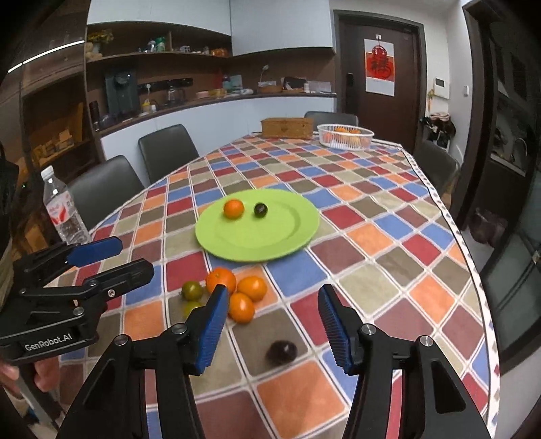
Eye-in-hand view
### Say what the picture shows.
A table with a colorful checkered surface holds a green plate and several round fruits, with black and blue grippers reaching in from the edges.

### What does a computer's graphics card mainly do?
It processes and produces the images shown on the screen.

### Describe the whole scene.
A table with a multicolored checkered top fills most of the view, with a green plate, orange and dark round fruits, a bottle, a brown box and a white basket on it. Black grippers with blue tips reach in from the left and the bottom. Behind the table are dark chairs, shelves, a white counter front and a dark door with a red and white hanging on it.

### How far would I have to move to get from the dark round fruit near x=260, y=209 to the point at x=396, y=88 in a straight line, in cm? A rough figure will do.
Just about 239 cm.

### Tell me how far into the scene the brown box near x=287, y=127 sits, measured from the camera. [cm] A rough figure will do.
It's roughly 94 cm from the lens.

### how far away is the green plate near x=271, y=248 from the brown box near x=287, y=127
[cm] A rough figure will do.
The distance is about 84 cm.

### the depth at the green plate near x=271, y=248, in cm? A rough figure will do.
31 cm or so.

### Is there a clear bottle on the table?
Yes, a clear bottle stands on the left side of the table.

